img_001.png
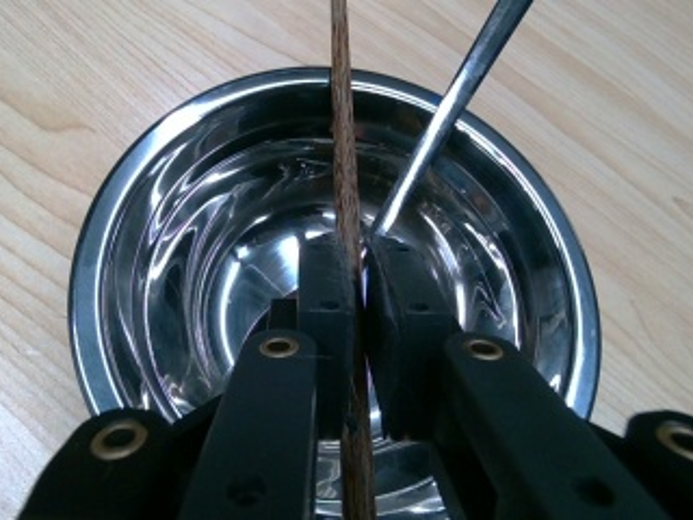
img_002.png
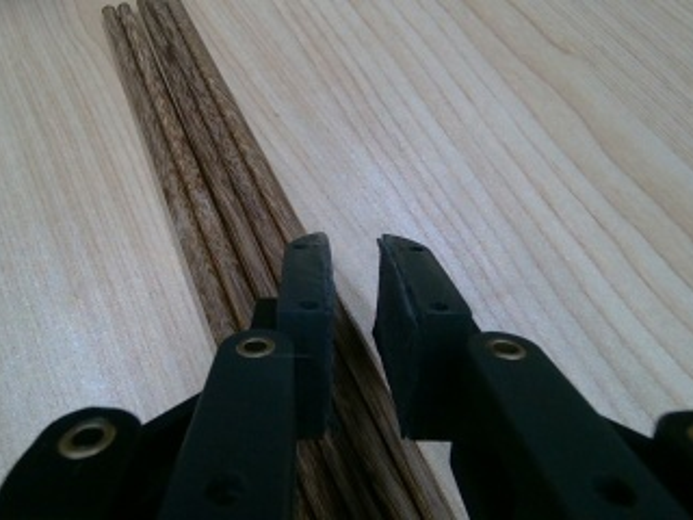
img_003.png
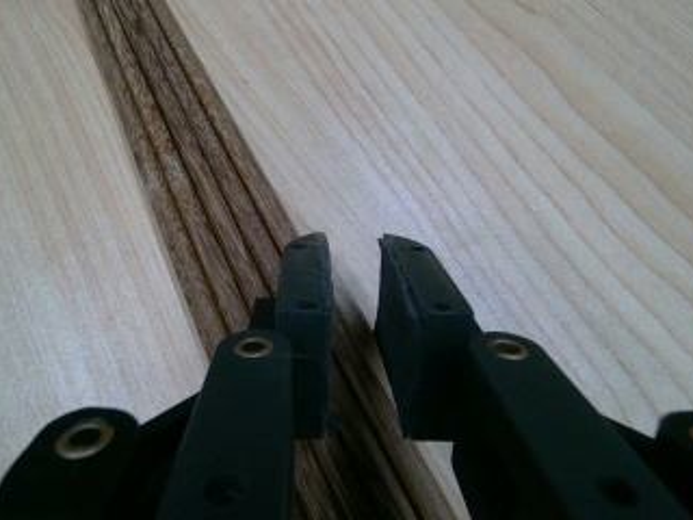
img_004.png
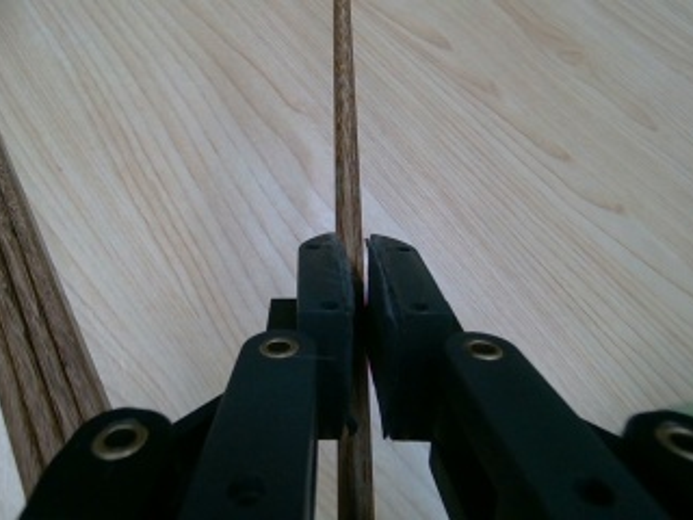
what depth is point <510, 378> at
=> 6.6 cm.
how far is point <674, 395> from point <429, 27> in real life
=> About 20.4 cm, straight-line.
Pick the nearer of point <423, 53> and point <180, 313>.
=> point <180, 313>
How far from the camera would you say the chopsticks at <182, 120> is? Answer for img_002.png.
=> That's 14.1 cm.
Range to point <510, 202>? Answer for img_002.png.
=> Looks like 13.9 cm.
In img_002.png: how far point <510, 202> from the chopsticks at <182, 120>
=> Roughly 10.1 cm.
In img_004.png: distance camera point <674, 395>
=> I'd say 18.3 cm.
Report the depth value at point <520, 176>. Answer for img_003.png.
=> 13.9 cm, roughly.
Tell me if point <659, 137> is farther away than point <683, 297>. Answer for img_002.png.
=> yes
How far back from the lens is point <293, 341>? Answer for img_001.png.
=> Point <293, 341> sits about 7.2 cm away.
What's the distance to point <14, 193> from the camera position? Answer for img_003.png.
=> It's about 12.6 cm away.
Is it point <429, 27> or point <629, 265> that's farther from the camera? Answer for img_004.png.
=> Point <429, 27> is deeper.
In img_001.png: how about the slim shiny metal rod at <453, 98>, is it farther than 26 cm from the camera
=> no
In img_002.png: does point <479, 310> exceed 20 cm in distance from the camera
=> no
